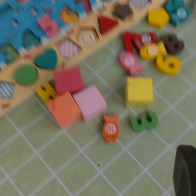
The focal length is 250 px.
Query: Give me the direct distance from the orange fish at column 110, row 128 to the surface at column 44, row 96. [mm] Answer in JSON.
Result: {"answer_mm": 115}
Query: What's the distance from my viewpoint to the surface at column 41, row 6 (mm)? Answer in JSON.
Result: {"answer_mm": 429}
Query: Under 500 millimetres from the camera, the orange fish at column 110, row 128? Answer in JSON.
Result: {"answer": true}
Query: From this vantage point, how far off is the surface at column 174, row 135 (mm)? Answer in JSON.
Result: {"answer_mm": 359}
